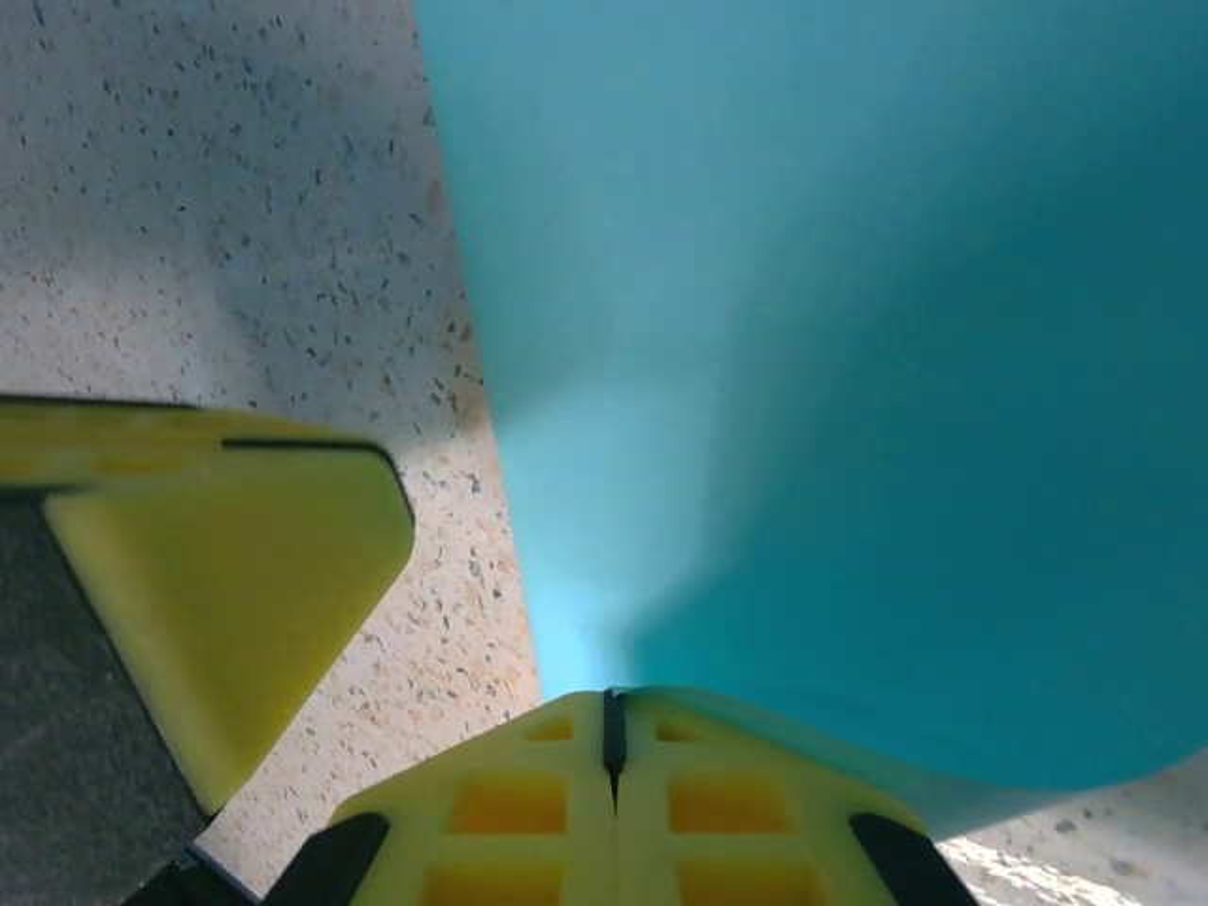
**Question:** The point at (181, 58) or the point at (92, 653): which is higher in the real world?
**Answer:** the point at (92, 653)

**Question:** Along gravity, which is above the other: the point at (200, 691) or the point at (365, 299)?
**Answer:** the point at (200, 691)

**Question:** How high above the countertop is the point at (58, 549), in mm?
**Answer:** 64 millimetres

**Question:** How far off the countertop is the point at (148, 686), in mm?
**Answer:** 62 millimetres

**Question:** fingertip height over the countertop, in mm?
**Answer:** 22 millimetres

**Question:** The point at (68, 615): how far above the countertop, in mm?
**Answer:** 65 millimetres

